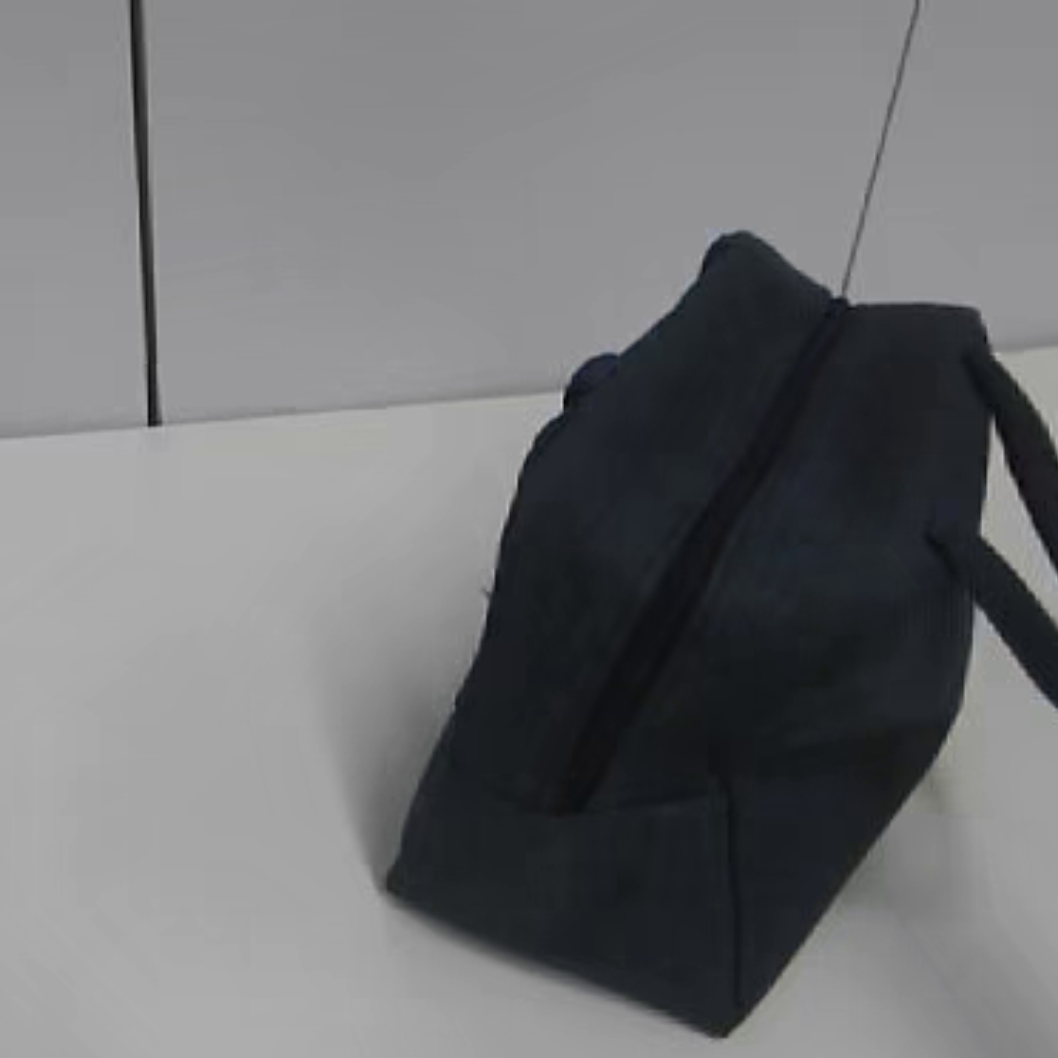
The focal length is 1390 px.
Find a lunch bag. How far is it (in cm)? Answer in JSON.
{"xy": [740, 672], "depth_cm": 35.4}
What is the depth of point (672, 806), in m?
0.382
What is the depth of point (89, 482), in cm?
61.1
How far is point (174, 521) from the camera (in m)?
0.592
